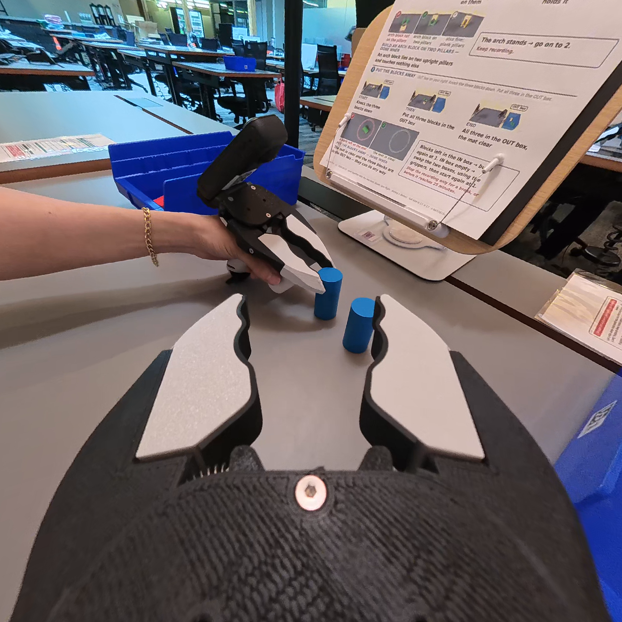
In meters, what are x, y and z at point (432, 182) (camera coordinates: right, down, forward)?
(0.150, -0.159, 0.324)

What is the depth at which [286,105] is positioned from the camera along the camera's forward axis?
83.3cm

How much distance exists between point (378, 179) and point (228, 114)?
15.515 feet

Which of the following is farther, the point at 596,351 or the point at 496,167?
the point at 596,351

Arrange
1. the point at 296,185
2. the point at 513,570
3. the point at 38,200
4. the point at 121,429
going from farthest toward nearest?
the point at 296,185 → the point at 38,200 → the point at 121,429 → the point at 513,570

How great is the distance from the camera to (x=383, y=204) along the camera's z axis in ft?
1.147

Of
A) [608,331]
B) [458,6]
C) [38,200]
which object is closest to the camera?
[38,200]

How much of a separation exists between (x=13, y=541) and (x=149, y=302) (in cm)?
23.0

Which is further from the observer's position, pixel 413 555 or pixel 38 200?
pixel 38 200

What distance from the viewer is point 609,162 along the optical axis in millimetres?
1001

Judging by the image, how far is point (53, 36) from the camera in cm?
418.9

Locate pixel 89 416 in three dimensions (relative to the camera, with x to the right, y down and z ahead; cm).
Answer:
(-19.6, 9.3, 23.1)

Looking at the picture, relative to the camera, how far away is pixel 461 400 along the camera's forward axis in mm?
72

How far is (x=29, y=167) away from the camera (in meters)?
0.569

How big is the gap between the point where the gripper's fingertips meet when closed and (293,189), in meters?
0.468

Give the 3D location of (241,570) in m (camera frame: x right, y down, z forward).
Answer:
(-0.011, 0.041, 0.041)

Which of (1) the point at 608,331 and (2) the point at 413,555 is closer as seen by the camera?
(2) the point at 413,555

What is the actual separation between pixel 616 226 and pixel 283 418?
11.394 ft

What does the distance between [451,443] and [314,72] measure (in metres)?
5.427

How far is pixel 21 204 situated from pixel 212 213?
0.229 m

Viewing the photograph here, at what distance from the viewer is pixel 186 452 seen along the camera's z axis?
6.1 cm

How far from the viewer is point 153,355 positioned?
0.916ft

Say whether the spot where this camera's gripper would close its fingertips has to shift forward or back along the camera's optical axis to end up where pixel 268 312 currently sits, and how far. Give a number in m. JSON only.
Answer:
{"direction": "forward", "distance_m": 0.192}

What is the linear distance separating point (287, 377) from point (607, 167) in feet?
5.014

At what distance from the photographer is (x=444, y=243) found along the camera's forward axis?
324mm

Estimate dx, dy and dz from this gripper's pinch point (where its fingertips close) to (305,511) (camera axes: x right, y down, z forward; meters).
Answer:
(-0.001, 0.044, -0.097)

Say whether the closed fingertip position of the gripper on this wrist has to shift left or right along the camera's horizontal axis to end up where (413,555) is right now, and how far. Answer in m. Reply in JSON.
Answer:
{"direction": "right", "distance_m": 0.016}
